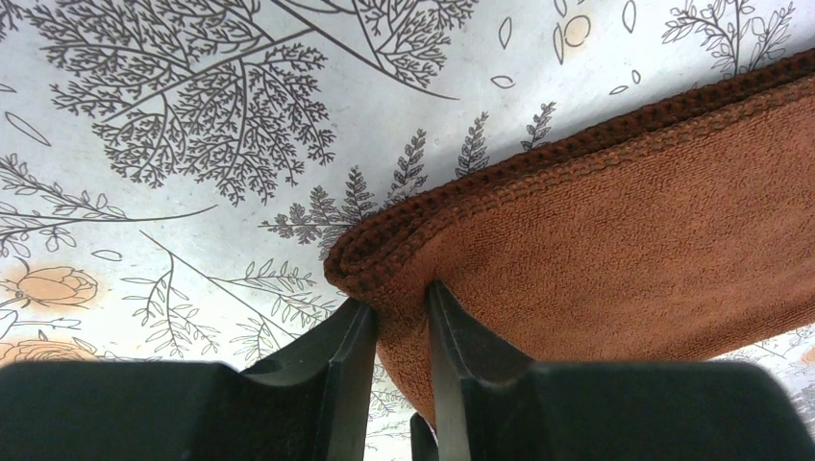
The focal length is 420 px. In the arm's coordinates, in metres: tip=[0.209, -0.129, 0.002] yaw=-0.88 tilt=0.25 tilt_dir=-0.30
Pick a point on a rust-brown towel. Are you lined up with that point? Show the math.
Rust-brown towel: at (621, 247)
Where the gripper would land: (402, 288)
Gap right in the picture ~ 0.081 m
Gap up in the picture ~ 0.010 m
Picture right, in the arm's axes = (cos(yaw), sin(yaw)) = (cos(-0.88), sin(-0.88)) = (0.637, -0.771)
Picture up, in the arm's axes = (-sin(yaw), cos(yaw)) = (0.771, 0.637)
Move = gap right * picture right + gap up * picture up = 0.081 * (0.637, -0.771) + 0.010 * (0.771, 0.637) = (0.059, -0.056) m
New position = tip + move = (0.209, -0.129) + (0.059, -0.056) = (0.268, -0.185) m
Distance to move = sqrt(0.059**2 + (-0.056)**2) = 0.081 m
Lined up (within 0.02 m)? 0.081 >= 0.02, so no
